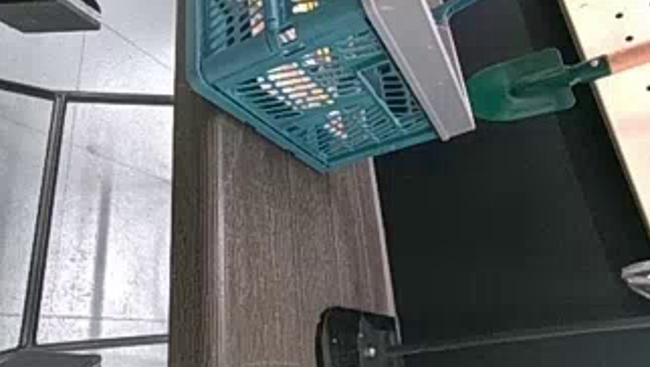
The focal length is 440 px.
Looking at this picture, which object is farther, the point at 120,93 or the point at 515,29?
the point at 120,93

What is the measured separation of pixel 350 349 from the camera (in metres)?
0.409

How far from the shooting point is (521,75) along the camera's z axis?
476 mm

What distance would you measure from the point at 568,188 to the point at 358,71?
0.315m

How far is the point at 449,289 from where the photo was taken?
53.3 centimetres

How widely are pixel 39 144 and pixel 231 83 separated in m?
0.960

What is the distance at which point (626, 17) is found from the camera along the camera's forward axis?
48.3cm

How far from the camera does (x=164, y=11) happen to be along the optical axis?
1.580m

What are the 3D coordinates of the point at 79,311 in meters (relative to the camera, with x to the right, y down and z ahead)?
(-0.578, 0.302, 1.007)

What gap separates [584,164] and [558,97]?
0.283 feet

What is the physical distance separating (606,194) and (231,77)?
41.4 centimetres

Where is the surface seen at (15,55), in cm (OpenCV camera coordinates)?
(-73.9, -30.6, 102.1)

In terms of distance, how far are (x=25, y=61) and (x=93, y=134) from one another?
0.234 m

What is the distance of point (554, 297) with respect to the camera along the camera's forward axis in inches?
18.64

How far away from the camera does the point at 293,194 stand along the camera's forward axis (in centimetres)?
40.2

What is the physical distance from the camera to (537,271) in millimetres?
488

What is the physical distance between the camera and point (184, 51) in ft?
1.094

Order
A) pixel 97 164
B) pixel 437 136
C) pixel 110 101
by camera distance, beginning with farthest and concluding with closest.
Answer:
1. pixel 97 164
2. pixel 110 101
3. pixel 437 136

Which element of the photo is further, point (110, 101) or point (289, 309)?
point (110, 101)

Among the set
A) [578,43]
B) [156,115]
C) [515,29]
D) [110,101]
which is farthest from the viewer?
[156,115]

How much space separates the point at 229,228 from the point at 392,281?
335mm

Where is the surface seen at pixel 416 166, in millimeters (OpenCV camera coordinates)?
(123, -23, 597)

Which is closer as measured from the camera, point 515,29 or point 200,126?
point 200,126
